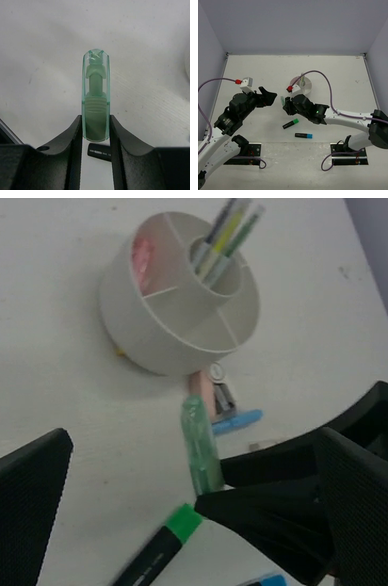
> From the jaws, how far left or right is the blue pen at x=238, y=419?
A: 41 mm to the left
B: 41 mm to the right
B
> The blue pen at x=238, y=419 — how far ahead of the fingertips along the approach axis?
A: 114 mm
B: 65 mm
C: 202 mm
C
